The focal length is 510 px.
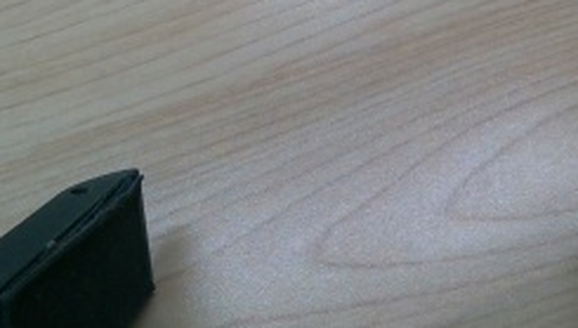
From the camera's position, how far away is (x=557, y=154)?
0.342 feet

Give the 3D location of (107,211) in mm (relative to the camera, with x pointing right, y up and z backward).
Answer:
(-26, -7, -76)

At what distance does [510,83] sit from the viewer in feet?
0.371

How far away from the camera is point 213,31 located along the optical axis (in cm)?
12.7

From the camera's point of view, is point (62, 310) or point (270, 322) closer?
point (62, 310)

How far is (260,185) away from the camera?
0.108m

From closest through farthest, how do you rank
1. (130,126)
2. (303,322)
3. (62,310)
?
(62,310), (303,322), (130,126)

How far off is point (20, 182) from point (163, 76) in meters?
0.038

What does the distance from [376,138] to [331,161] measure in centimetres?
1.1

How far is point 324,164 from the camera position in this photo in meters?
0.109

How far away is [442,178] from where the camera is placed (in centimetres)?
10.4

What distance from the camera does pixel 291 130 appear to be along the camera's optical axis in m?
0.113

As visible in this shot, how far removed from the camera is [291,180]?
0.353ft

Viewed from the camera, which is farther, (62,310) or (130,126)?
(130,126)

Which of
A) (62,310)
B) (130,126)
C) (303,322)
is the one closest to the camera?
(62,310)

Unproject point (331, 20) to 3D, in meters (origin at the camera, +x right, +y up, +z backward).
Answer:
(0.011, 0.035, -0.126)

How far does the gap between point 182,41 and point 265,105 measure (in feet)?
0.091

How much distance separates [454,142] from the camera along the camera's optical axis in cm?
10.8

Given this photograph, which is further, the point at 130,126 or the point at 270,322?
the point at 130,126

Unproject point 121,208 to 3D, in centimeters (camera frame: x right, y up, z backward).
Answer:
(-2.4, -0.7, -7.9)

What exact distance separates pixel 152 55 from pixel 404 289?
7.9 centimetres

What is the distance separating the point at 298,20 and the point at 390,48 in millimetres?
24

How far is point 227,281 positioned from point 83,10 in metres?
0.080
